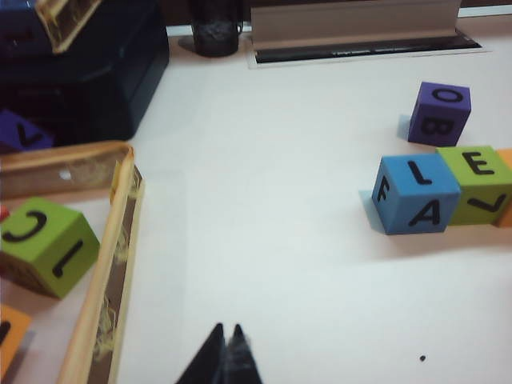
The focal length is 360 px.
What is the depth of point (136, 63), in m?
0.443
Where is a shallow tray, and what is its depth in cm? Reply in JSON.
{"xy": [121, 264], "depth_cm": 28.5}
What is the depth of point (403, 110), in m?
0.471
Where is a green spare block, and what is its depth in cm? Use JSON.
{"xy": [49, 247], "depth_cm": 25.6}
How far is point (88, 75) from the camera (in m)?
0.368
